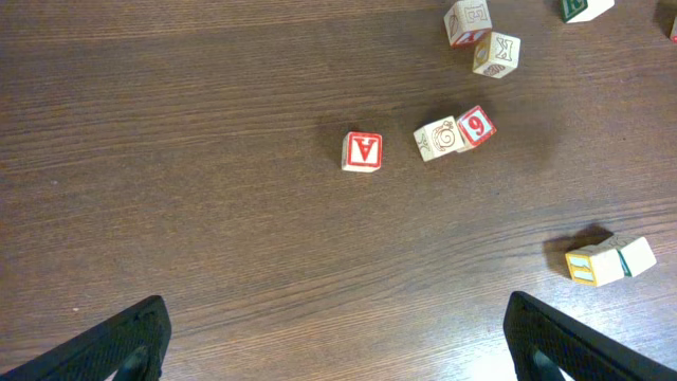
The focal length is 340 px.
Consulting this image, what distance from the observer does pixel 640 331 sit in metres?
0.360

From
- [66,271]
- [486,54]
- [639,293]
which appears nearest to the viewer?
[66,271]

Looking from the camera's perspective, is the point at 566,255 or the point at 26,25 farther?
the point at 566,255

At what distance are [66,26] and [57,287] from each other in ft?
0.731

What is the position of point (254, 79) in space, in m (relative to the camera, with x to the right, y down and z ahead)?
(-0.079, -0.103, 0.317)

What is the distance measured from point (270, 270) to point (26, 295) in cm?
19.5

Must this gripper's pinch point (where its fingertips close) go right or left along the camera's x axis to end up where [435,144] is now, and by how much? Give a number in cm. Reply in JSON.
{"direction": "right", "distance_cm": 8.6}

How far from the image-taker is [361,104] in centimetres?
33.0

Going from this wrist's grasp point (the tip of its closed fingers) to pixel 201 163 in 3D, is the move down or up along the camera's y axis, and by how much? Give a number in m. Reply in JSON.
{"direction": "up", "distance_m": 0.059}

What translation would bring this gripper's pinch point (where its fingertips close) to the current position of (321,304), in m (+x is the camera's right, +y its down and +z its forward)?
(-0.016, 0.069, 0.217)

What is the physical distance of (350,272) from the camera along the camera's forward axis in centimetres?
31.8

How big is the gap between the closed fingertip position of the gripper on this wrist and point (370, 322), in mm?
241

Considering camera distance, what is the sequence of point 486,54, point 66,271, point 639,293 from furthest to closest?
point 639,293, point 486,54, point 66,271

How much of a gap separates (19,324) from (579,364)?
0.377 meters

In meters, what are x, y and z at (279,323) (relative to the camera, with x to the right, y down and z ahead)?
(-0.053, 0.118, 0.306)

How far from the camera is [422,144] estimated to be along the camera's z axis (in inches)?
12.49

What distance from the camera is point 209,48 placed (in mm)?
313

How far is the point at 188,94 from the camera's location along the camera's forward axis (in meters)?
0.307

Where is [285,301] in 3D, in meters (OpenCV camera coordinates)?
(-0.049, 0.098, 0.308)

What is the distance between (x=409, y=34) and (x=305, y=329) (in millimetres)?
302

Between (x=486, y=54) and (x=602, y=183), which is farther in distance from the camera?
(x=602, y=183)

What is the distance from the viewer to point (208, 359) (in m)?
0.295

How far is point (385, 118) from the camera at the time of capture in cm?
33.3

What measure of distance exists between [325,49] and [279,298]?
0.237 meters

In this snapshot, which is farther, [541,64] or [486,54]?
[541,64]

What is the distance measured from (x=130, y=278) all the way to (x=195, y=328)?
69 mm

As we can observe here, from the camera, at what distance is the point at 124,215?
0.959 feet
